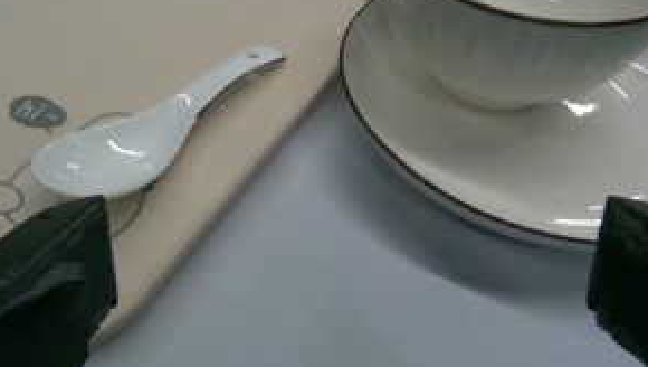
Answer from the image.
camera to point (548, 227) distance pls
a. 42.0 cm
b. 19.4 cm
b
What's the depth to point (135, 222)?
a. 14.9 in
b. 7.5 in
b
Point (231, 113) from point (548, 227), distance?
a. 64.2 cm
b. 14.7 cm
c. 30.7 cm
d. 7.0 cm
b
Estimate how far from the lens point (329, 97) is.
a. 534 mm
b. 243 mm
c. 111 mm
b
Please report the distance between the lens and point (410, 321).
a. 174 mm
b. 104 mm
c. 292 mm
a
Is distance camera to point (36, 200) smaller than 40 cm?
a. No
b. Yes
b
